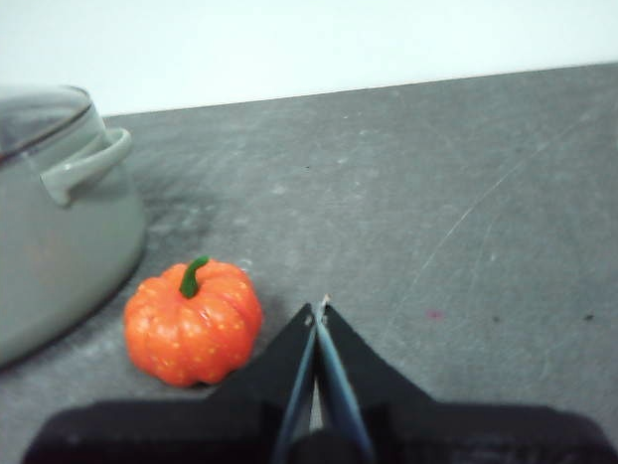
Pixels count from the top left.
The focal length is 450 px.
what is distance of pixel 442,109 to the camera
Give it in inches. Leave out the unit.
23.3
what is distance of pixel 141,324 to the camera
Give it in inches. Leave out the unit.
10.2
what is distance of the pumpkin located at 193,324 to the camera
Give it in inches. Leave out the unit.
10.0
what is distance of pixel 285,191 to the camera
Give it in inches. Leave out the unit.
18.7
